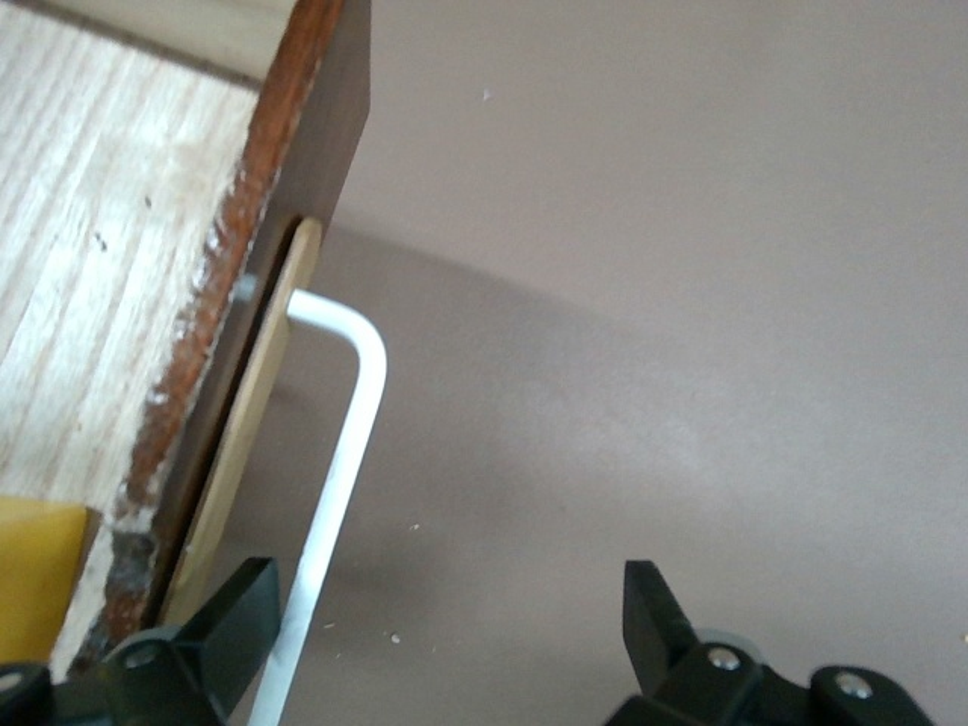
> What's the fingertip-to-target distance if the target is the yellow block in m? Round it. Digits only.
0.11
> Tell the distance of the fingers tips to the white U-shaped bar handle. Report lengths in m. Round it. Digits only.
0.09
